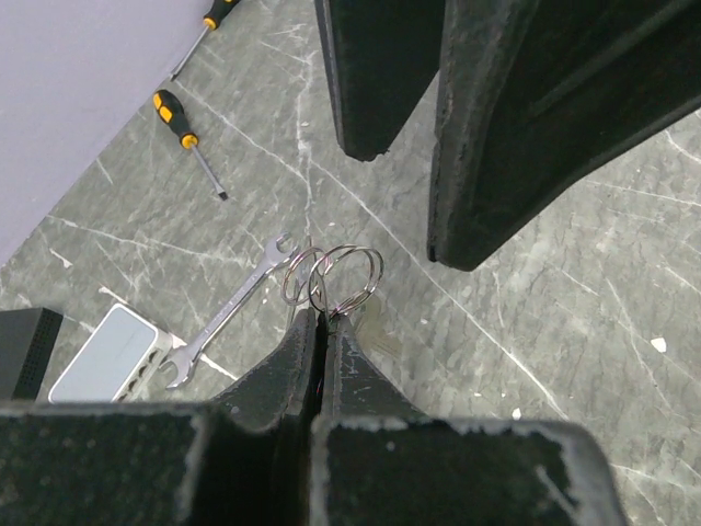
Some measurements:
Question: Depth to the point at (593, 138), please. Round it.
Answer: 0.09 meters

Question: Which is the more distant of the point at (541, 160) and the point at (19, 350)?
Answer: The point at (19, 350)

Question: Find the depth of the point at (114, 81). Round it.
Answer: 0.59 meters

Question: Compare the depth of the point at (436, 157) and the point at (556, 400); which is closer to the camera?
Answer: The point at (436, 157)

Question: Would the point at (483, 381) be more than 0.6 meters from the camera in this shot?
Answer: No

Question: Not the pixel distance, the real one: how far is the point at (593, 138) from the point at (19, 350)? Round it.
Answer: 0.53 meters

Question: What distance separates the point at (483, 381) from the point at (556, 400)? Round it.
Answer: 0.05 meters

